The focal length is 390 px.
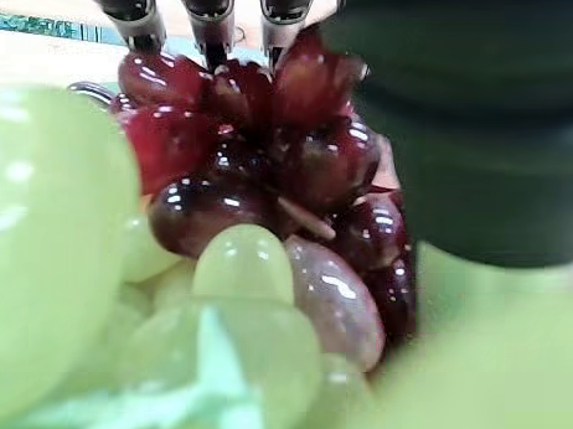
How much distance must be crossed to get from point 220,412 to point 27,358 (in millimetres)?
33

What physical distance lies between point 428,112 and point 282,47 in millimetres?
93

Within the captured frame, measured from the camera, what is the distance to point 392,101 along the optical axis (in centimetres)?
6.6

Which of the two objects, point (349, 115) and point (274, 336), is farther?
point (349, 115)

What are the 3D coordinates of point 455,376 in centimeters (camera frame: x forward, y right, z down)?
(7.0, 3.0, 2.9)

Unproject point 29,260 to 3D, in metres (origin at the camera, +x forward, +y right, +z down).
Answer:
(0.059, -0.040, 0.007)

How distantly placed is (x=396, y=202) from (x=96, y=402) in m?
0.108

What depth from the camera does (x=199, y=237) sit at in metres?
0.116

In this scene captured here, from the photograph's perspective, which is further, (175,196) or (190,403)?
(175,196)

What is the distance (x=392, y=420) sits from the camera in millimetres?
72

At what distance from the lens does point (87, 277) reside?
0.220ft

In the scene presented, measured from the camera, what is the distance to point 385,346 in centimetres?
12.3

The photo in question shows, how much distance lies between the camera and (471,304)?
77mm

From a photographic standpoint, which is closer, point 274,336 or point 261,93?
point 274,336

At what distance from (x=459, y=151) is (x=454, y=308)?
3.4cm

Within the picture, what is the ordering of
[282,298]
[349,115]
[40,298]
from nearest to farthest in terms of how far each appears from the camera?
[40,298] → [282,298] → [349,115]

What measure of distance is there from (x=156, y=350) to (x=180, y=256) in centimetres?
5.2

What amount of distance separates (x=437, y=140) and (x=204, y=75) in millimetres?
108

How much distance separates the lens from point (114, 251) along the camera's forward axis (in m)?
0.072

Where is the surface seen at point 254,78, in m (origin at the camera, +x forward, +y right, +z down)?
(0.140, -0.011, -0.049)

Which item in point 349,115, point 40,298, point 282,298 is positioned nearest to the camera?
point 40,298

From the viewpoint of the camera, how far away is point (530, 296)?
0.073 meters

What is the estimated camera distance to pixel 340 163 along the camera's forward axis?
12.8 centimetres
